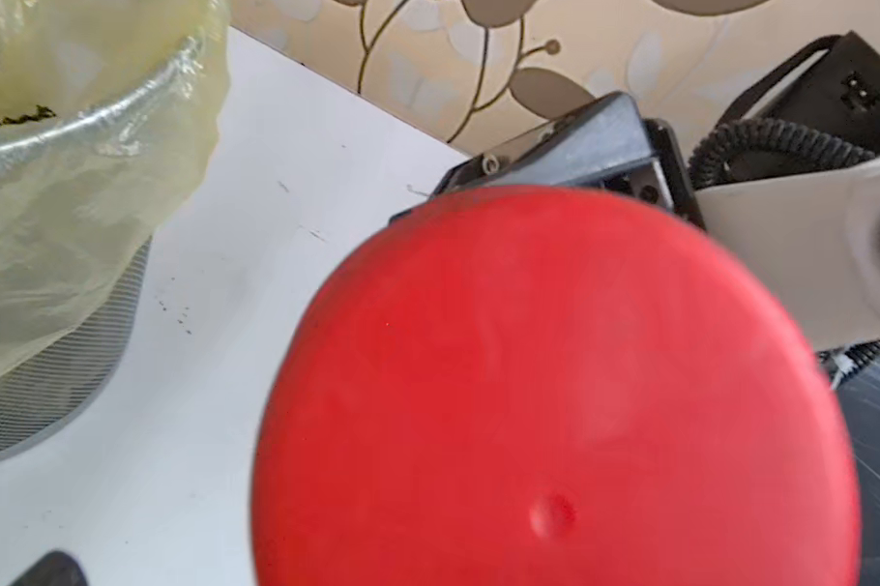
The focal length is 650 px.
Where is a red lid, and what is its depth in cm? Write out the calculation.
Location: (556, 527)
Edge pixels: (252, 494), (856, 494)
Size in pixels = 856 - 252 = 604 px
Physical size ≈ 6.3 cm
Depth = focal length × physical size / size in pixels = 650 × 6.3 / 604 = 6.8 cm
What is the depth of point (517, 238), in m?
0.072
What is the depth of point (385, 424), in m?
0.071
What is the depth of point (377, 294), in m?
0.074
